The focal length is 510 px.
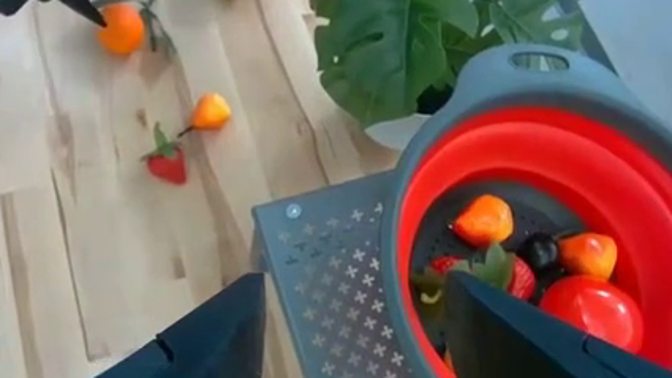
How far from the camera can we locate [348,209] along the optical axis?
321 mm

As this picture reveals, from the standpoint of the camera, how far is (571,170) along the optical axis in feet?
1.025

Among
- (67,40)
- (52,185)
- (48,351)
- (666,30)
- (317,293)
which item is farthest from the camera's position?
(666,30)

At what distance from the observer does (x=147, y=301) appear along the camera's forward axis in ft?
1.334

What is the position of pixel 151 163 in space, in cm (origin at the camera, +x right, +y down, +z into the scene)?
(-15.6, -2.1, 43.1)

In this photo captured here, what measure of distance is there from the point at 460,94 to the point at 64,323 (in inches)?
13.31

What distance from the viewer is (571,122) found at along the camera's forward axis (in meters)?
0.297

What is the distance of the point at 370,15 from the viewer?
316 millimetres

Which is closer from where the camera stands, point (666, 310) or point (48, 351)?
point (666, 310)

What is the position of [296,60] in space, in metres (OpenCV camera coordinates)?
(-0.040, -0.127, 0.517)

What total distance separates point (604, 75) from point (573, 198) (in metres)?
0.076

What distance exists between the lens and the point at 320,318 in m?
0.293

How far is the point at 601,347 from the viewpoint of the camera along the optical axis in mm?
72

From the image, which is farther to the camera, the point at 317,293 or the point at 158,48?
the point at 158,48

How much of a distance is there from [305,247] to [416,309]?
74 mm

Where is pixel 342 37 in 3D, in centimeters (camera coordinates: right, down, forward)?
(0.4, -9.4, 32.6)

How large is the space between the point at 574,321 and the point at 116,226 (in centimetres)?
34.7

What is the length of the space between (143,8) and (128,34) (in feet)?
0.191

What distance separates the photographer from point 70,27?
485 millimetres

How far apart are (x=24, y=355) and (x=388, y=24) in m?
0.354

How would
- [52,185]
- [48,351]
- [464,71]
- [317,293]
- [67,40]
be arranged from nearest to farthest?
[464,71] → [317,293] → [48,351] → [52,185] → [67,40]

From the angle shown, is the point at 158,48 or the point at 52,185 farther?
the point at 158,48

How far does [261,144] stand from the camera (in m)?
0.476
